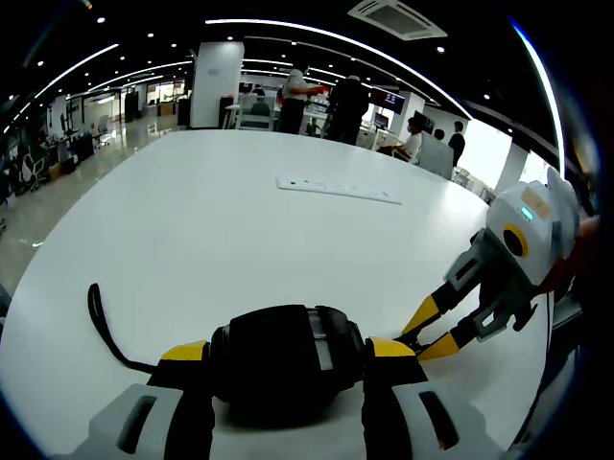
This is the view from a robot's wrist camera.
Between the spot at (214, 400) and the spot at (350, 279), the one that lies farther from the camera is the spot at (350, 279).
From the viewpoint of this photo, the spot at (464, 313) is 7.6 inches away.
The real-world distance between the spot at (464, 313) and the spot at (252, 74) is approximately 256.8 inches.
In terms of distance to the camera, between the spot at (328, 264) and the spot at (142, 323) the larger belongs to the spot at (328, 264).
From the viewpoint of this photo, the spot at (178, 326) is 5.5 inches away.
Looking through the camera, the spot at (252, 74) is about 166.8 inches away.
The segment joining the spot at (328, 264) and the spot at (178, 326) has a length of 6.6 inches.
